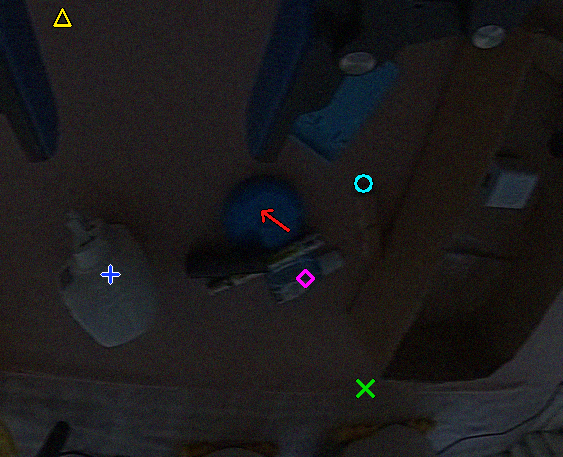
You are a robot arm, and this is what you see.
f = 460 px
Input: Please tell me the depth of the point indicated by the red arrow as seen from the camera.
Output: Around 28.1 centimetres
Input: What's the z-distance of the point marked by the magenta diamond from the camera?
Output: Around 31.5 centimetres
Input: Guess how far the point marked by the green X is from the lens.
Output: Around 44.1 centimetres
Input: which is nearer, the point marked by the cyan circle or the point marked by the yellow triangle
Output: The point marked by the yellow triangle
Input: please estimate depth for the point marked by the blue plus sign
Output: Around 22.8 centimetres
